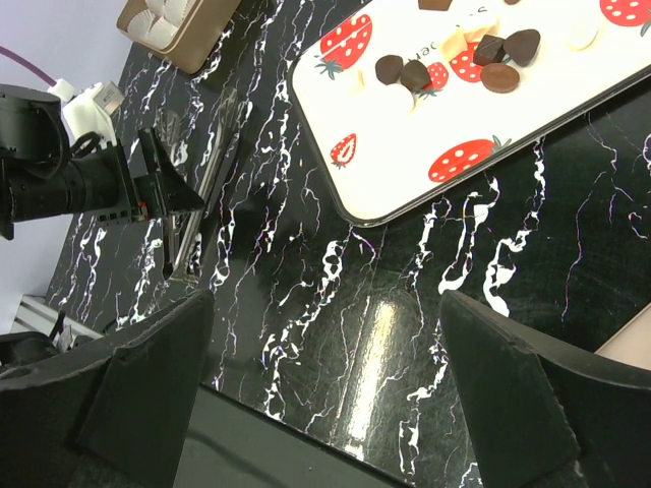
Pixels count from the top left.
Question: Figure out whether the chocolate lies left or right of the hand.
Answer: My answer: right.

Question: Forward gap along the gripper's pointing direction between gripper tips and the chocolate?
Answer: 283 millimetres ahead.

